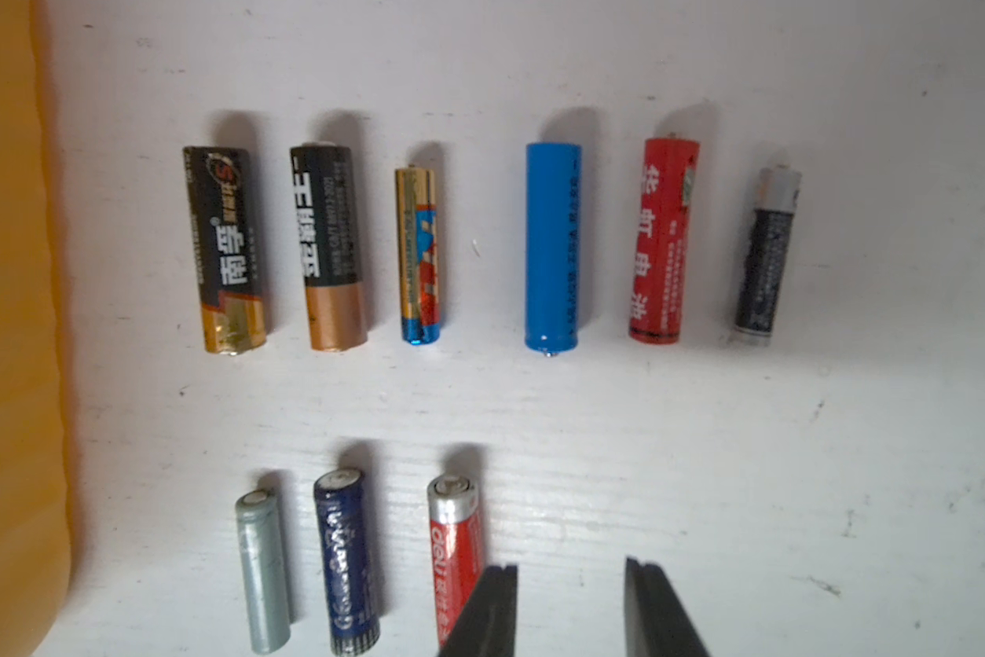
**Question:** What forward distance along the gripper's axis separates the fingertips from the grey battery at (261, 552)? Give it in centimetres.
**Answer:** 3.8 cm

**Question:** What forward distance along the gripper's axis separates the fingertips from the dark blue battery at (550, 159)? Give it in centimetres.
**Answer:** 6.2 cm

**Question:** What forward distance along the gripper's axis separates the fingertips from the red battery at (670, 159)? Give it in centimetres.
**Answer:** 6.1 cm

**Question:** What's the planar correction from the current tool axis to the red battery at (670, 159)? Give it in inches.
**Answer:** right: 1.0 in / up: 2.3 in

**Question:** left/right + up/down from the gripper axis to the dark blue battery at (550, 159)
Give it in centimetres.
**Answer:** left: 0.4 cm / up: 5.8 cm

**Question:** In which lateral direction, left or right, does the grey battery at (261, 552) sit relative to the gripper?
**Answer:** left

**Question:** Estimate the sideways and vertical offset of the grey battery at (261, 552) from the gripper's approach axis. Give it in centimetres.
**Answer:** left: 8.4 cm / down: 3.8 cm

